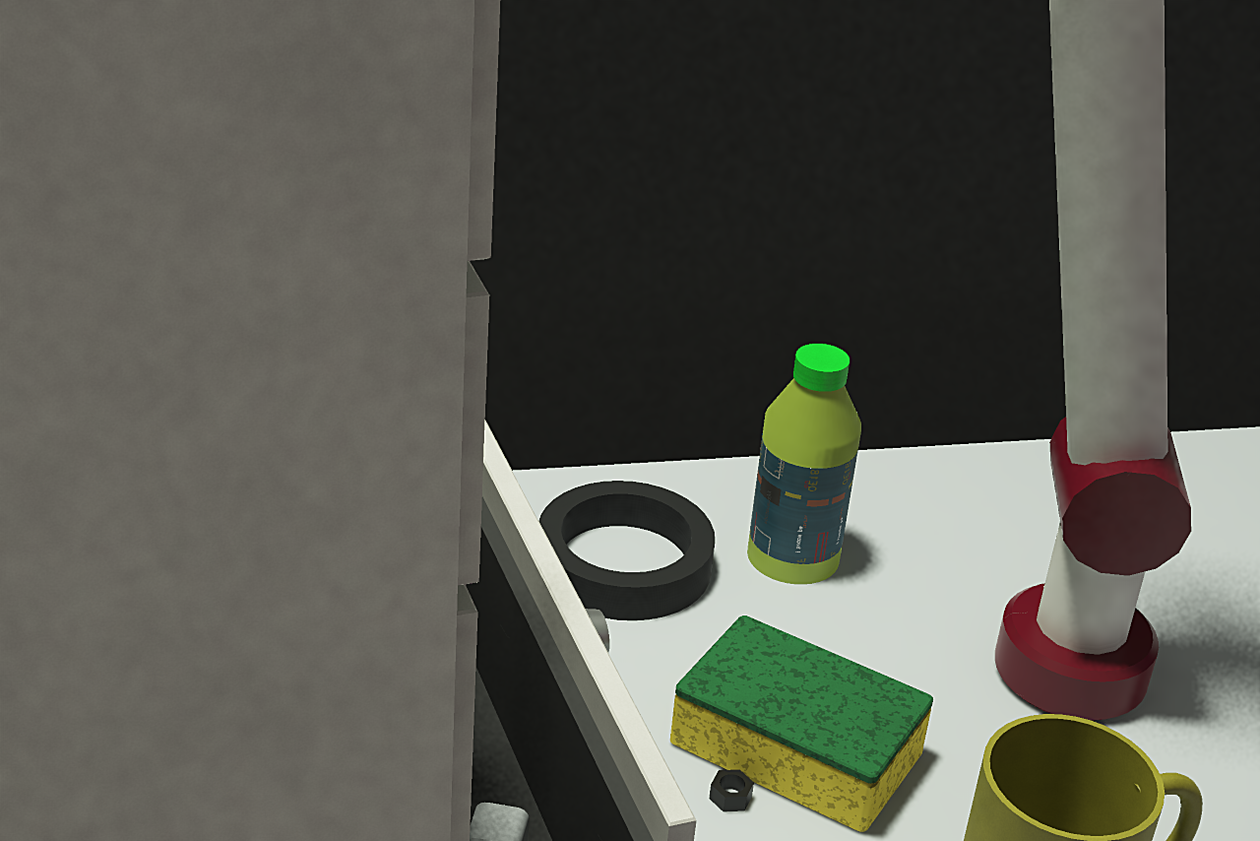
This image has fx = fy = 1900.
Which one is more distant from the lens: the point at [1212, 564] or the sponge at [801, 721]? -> The point at [1212, 564]
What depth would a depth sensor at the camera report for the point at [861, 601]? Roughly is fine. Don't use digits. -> One hundred ten centimetres
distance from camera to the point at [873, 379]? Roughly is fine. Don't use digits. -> One hundred forty-three centimetres
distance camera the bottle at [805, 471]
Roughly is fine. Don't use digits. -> One hundred seven centimetres
